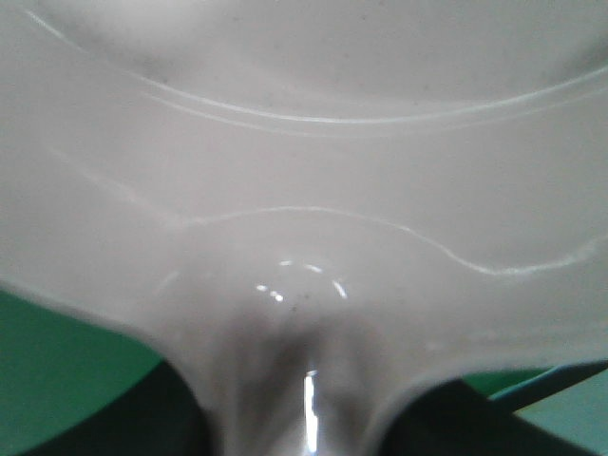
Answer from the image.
Estimate depth: the dustpan seen at (304, 171). Give it in inches. -> 5 in
Say the depth of the point at (533, 66). Give it in inches. -> 5 in
Camera distance of the point at (537, 260) (inches)? -> 4 in
Calculate the distance from the point at (338, 24) to the point at (402, 117). Give it in inches. -> 1 in
The point at (338, 24) is how far from the camera (inches)? -> 5 in
In this picture, how far from the camera is the point at (73, 274) (inches)? -> 5 in
